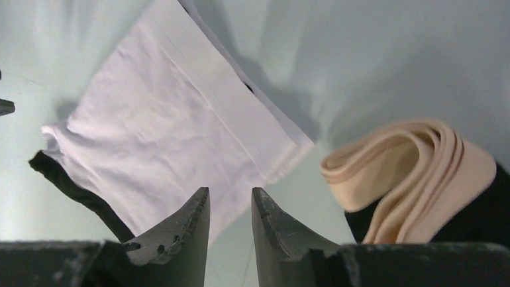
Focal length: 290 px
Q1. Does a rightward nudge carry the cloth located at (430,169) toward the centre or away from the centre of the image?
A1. away from the centre

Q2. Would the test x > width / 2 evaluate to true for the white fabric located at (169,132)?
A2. no

